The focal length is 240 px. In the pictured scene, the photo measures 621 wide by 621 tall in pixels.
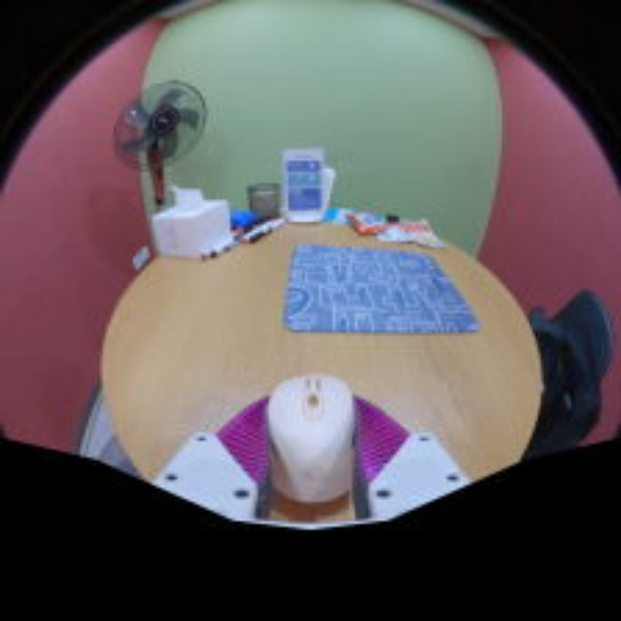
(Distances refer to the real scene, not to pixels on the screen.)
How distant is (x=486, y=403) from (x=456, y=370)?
0.204 ft

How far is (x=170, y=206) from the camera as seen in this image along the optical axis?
1.283m

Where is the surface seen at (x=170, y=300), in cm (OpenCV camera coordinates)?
(-22.5, -1.4, 34.3)

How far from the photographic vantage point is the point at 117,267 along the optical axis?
1.071 m

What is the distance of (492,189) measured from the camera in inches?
45.97

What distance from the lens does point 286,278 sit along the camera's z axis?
0.399 meters

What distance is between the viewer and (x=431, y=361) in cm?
26.7

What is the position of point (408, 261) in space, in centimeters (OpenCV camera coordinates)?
(19.9, -9.7, 46.0)

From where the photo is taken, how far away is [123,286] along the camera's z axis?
114.8 cm

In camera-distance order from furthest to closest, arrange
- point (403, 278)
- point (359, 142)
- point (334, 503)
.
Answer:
point (359, 142), point (403, 278), point (334, 503)

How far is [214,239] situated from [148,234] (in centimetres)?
135.2

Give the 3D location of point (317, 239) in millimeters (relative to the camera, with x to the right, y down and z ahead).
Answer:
(14, -157, 530)

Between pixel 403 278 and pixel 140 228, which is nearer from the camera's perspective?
pixel 403 278

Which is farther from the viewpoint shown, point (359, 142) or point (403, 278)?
point (359, 142)

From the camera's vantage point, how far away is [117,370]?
229mm

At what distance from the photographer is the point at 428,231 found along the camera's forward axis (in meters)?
0.606

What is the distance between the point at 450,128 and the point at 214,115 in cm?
139.7

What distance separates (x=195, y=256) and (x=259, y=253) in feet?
0.443

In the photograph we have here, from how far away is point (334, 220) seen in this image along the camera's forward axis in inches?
25.12

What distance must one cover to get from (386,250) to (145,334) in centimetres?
47.9

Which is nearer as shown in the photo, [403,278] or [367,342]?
[367,342]

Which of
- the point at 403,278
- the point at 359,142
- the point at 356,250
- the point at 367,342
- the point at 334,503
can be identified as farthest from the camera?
the point at 359,142

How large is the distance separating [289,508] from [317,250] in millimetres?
436
